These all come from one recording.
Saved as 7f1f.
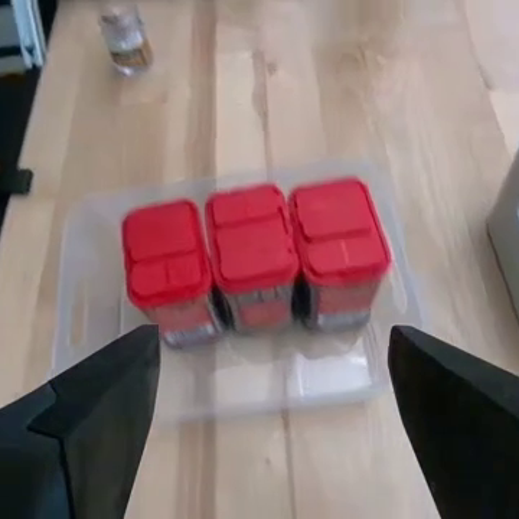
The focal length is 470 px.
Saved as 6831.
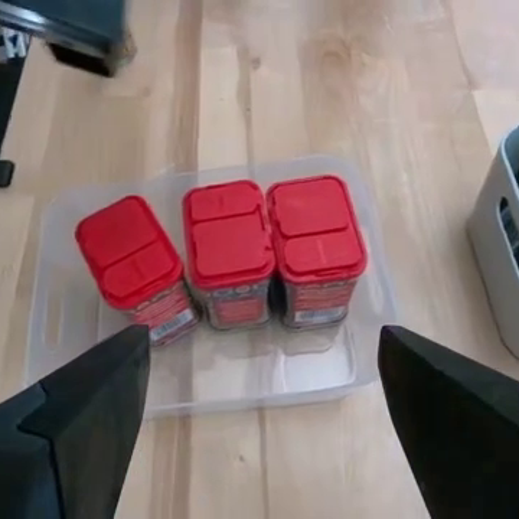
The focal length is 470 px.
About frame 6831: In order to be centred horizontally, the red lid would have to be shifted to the right.
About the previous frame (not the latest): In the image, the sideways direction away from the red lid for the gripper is right.
